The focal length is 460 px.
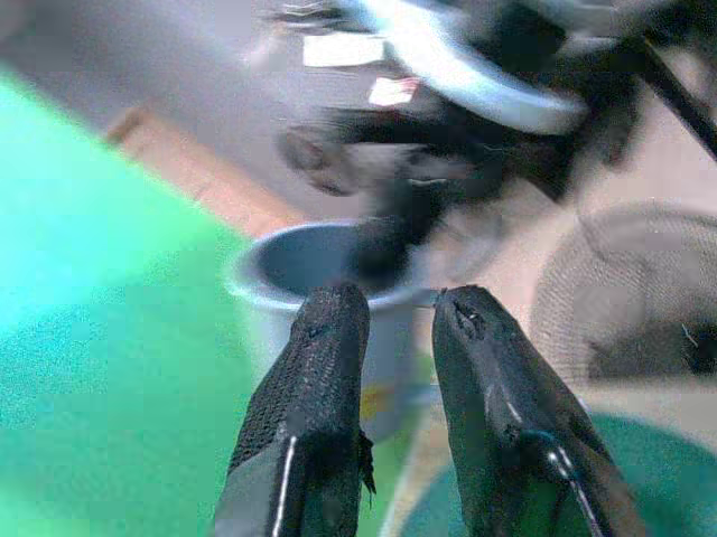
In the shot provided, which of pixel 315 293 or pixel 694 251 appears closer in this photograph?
pixel 315 293

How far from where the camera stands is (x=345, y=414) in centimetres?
6.1

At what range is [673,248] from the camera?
67.3cm

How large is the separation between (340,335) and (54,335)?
0.327 metres

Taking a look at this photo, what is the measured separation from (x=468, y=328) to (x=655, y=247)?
0.743 m

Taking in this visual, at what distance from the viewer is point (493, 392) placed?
0.214ft

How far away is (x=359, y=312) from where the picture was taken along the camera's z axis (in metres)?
0.084

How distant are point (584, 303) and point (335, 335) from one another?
73.6 cm

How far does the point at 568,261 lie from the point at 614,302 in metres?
0.114

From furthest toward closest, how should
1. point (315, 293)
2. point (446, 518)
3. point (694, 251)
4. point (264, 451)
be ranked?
point (694, 251) → point (446, 518) → point (315, 293) → point (264, 451)

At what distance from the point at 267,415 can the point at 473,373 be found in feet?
0.104

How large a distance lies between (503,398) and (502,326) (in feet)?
0.053

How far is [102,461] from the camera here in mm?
312

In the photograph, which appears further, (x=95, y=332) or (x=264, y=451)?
(x=95, y=332)

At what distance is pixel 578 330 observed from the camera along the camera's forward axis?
71.7cm

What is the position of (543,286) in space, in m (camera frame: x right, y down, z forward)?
(0.275, 0.025, 0.684)

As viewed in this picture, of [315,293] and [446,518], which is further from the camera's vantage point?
[446,518]

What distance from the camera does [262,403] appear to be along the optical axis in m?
0.064

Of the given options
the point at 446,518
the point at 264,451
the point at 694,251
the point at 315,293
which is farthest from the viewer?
the point at 694,251

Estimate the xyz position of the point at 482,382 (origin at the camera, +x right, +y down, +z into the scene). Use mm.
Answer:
(18, 17, 68)

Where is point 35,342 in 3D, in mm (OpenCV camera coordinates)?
(-226, 50, 313)

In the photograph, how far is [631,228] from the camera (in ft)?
2.226

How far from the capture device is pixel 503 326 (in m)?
0.077
